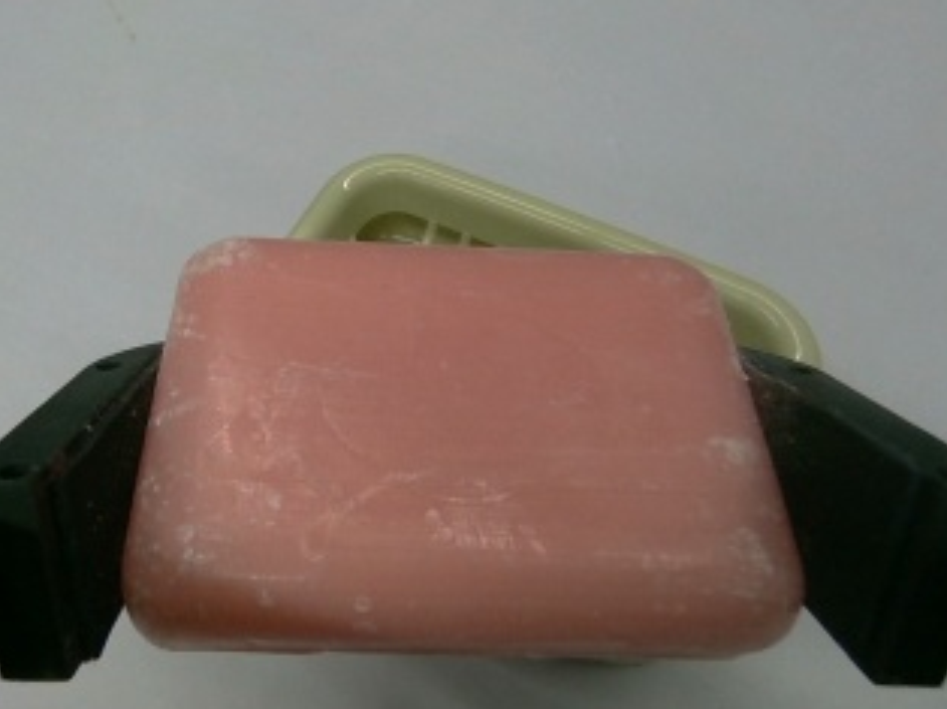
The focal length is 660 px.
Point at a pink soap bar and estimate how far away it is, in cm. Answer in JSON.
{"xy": [456, 463], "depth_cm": 7.1}
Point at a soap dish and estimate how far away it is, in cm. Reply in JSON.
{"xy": [399, 197], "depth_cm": 17.3}
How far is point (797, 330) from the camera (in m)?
0.138
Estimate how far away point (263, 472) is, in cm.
7.0
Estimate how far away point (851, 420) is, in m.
0.072
